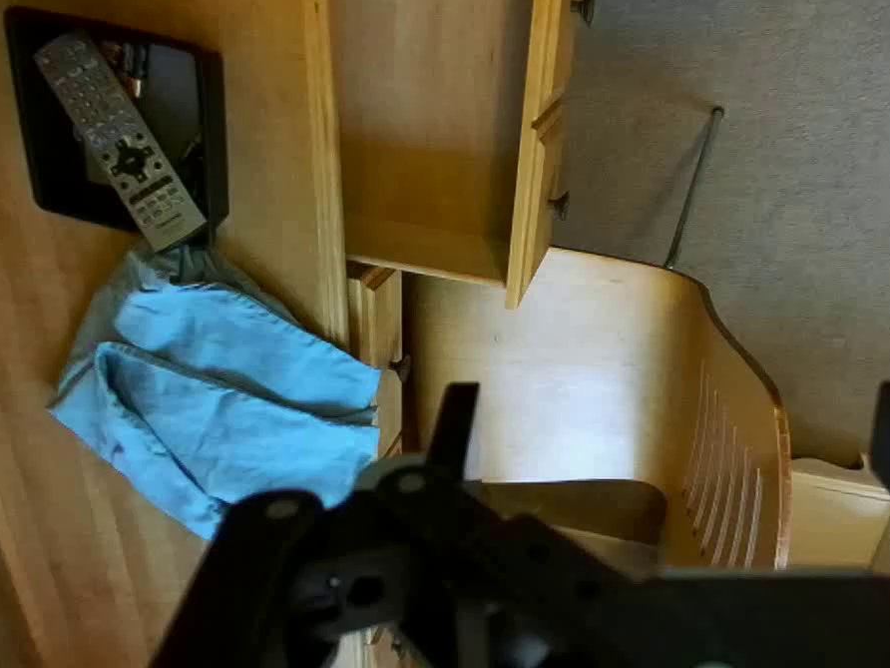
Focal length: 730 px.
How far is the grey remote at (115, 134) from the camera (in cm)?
58.2
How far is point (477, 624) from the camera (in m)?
0.095
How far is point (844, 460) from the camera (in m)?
1.584
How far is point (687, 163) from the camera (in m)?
1.366
